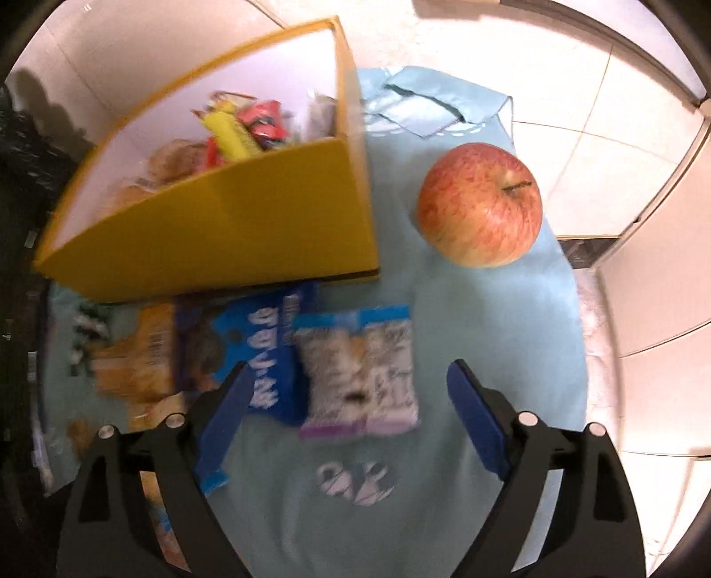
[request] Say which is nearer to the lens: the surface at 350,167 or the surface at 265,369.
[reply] the surface at 350,167
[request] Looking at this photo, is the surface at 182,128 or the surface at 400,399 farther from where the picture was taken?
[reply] the surface at 182,128
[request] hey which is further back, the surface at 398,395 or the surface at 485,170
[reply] the surface at 398,395
